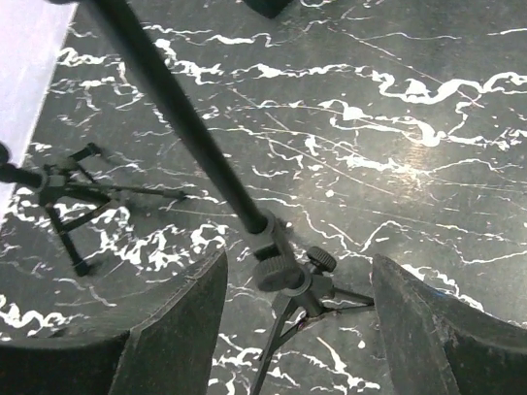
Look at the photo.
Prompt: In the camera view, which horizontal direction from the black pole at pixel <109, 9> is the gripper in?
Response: right

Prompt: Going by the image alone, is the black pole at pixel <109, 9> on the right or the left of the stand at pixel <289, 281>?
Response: left

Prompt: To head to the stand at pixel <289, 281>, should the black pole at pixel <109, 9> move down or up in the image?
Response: down

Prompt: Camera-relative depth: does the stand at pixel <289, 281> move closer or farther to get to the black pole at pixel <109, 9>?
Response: closer

